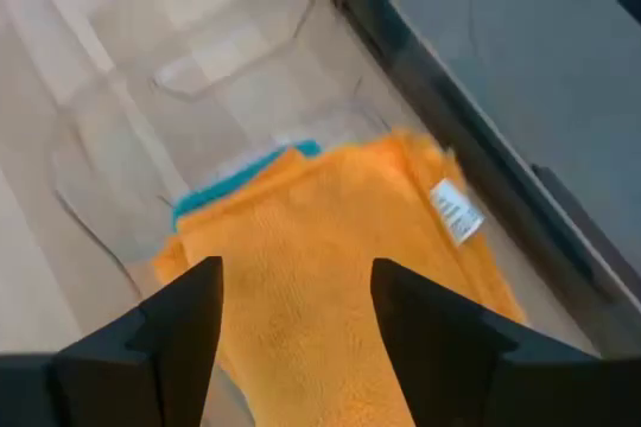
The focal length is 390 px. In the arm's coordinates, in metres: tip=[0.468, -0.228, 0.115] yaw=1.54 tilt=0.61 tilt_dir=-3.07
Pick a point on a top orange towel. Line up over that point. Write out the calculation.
Top orange towel: at (340, 248)
Going straight down, the gripper lands at: (305, 285)
Offset right in the picture ≈ 0.012 m
Offset up in the picture ≈ 0.013 m
Picture right, in the arm's axes = (cos(yaw), sin(yaw)) = (cos(1.54), sin(1.54)) = (0.031, 1.000)
Picture up, in the arm's axes = (-sin(yaw), cos(yaw)) = (-1.000, 0.031)
Move = offset right × picture right + offset up × picture up = 0.012 × (0.031, 1.000) + 0.013 × (-1.000, 0.031) = (-0.013, 0.012) m
New position = tip + move = (0.468, -0.228) + (-0.013, 0.012) = (0.455, -0.216) m
Distance to move = √((-0.013)² + 0.012²) = 0.018 m
Lined up before the move (within 0.02 m)? 0.018 < 0.02, so yes
